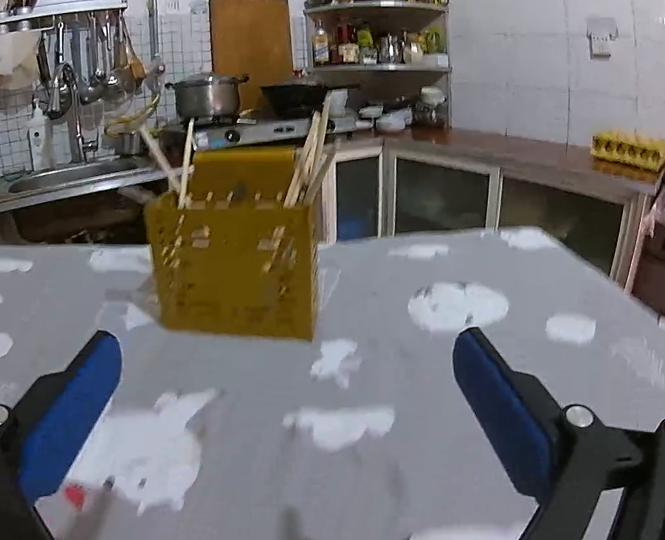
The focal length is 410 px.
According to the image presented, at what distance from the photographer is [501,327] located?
0.385m

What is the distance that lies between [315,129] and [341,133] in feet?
4.300

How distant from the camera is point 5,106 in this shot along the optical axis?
1.106m

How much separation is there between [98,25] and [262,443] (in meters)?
1.657

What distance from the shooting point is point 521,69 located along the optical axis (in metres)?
1.567

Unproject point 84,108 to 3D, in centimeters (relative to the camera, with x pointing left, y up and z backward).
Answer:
(97.3, 61.8, -128.7)

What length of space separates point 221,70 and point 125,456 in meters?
1.766

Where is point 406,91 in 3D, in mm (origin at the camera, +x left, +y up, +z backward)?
(-432, 970, -2062)

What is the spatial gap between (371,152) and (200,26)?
3.162 feet

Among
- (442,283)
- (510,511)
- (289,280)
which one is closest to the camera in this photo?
(510,511)

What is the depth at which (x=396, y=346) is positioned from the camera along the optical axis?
0.368m

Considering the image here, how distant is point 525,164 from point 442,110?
0.895 meters

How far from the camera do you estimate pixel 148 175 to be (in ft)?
3.550

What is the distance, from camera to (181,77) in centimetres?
154.7

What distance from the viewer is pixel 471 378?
102 mm

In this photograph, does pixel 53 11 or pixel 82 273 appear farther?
pixel 53 11

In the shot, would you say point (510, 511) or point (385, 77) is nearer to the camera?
point (510, 511)

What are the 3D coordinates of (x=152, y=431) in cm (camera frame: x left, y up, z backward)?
(12.7, -12.4, -26.2)

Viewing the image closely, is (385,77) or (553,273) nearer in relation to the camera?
(553,273)

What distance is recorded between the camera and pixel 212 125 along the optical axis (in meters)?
1.335

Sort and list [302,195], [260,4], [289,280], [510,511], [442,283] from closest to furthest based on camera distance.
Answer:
[510,511]
[289,280]
[302,195]
[442,283]
[260,4]

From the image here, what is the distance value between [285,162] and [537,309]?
0.316 meters

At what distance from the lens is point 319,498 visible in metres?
0.223
